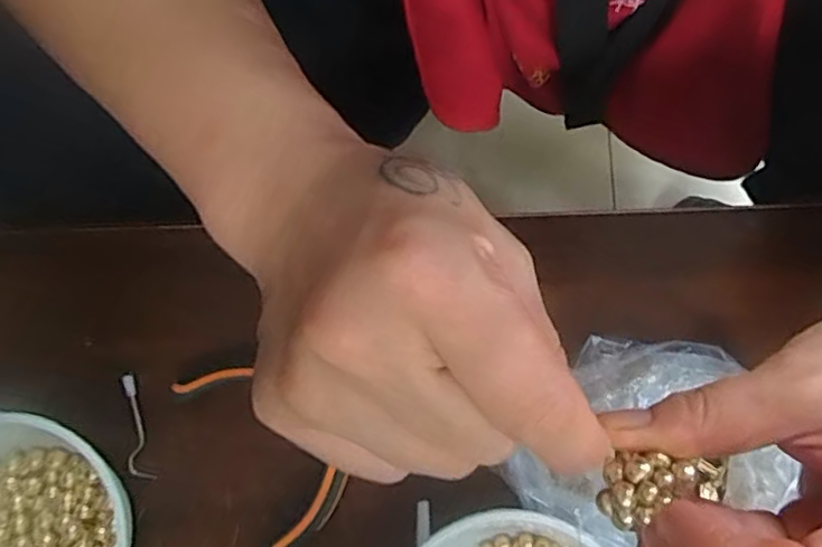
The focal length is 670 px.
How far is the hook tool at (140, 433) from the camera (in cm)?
33.3
